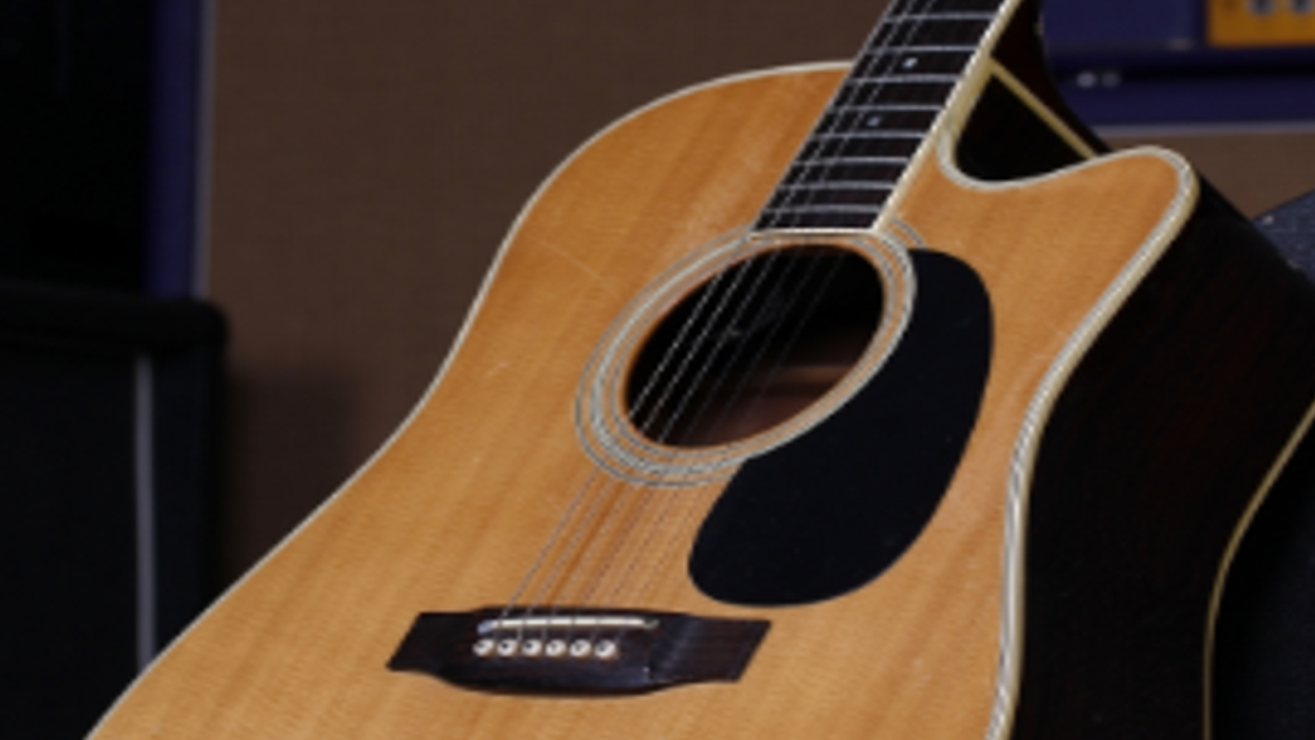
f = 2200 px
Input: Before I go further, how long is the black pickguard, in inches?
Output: 5.8 inches
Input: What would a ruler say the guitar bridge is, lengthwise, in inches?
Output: 5.2 inches
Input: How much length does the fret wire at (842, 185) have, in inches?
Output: 2.0 inches
